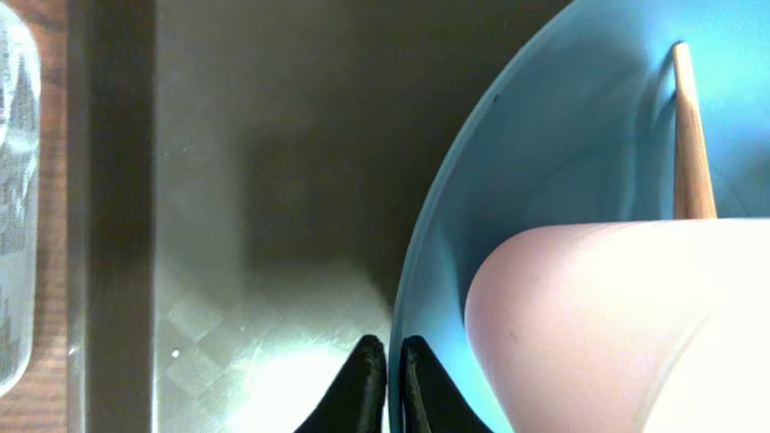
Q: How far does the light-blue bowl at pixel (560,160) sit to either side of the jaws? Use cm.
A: Right by 5.4 cm.
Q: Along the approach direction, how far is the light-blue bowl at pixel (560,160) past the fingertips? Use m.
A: 0.045 m.
